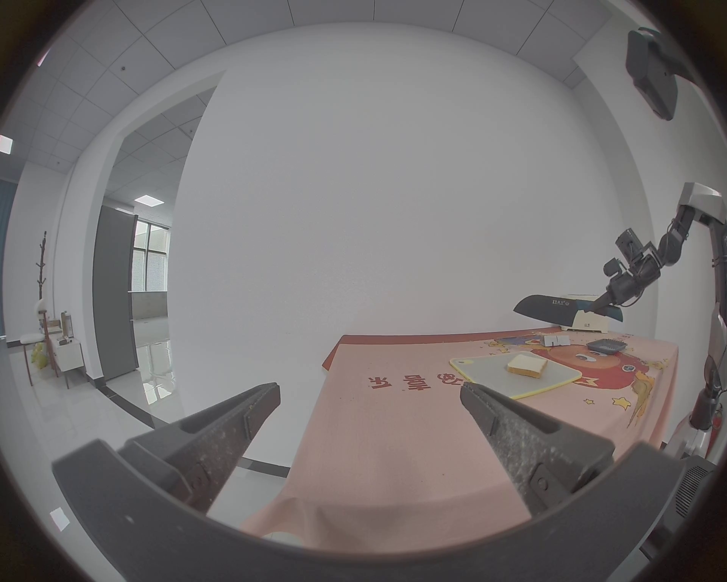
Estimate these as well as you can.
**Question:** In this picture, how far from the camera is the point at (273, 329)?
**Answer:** 69.3 centimetres, roughly.

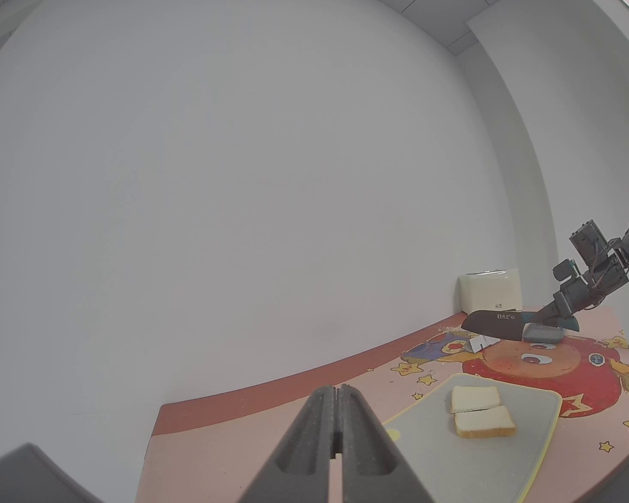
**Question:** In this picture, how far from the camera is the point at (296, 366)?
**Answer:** 47.1 centimetres, roughly.

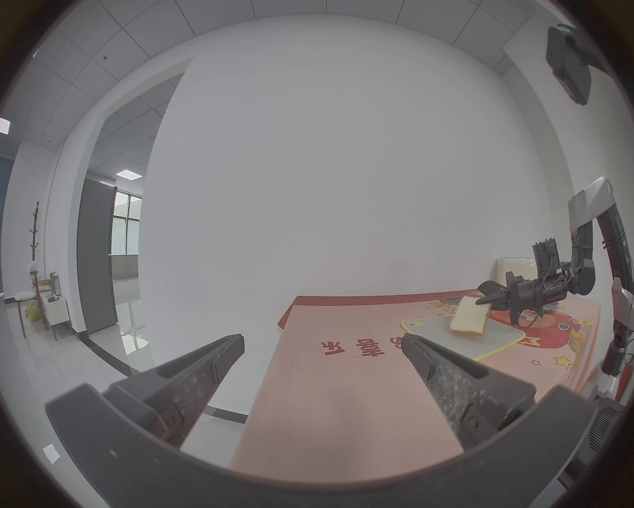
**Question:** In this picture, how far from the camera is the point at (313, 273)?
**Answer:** 64.5 centimetres, roughly.

